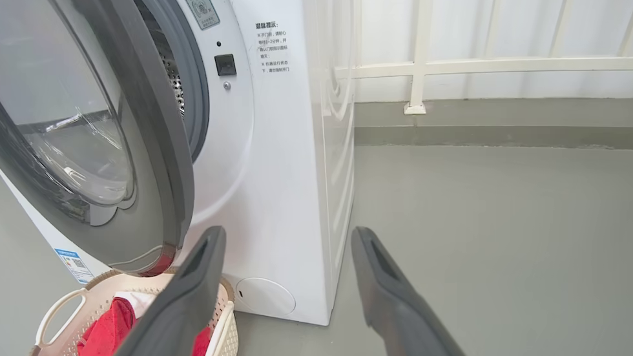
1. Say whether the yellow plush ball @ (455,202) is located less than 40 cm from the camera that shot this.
not in the image
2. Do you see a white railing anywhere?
yes
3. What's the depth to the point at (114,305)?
39.2 cm
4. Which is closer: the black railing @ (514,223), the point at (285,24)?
black railing not visible
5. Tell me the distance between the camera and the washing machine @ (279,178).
36.5 cm
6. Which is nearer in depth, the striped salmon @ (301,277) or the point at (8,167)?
not in this picture
